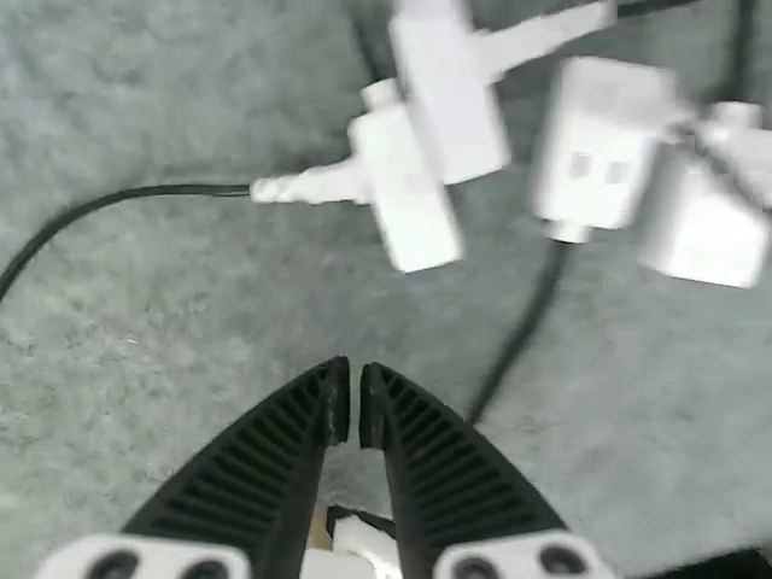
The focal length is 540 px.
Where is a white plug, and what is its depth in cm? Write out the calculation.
Pixel: (612, 111)
Opposite edges: (585, 239), (626, 63)
Span in the image = sqrt((626 - 585)^2 + (239 - 63)^2) = 181 px
Actual span: about 5.9 cm
Distance = focal length * actual span / span in the image = 540 * 5.9 / 181 = 17.6 cm
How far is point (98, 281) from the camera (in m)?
0.202
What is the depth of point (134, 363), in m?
0.213
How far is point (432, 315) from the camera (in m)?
0.206
